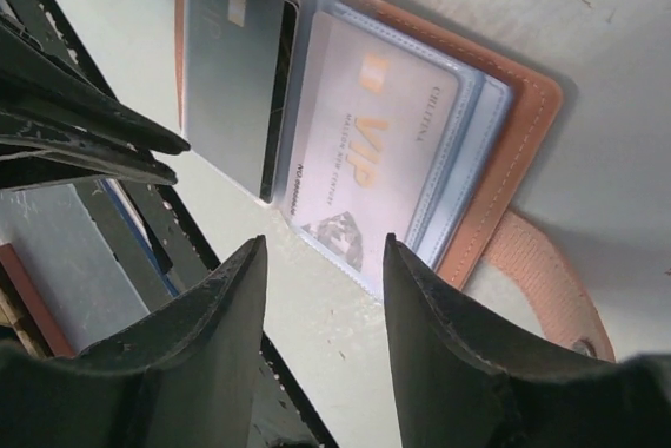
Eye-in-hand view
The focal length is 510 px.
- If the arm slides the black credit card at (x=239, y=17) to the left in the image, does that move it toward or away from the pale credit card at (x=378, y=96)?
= away from
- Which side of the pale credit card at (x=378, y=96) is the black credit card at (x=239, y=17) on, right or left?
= left
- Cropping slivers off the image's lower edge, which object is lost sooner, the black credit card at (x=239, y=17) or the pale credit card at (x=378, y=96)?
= the pale credit card
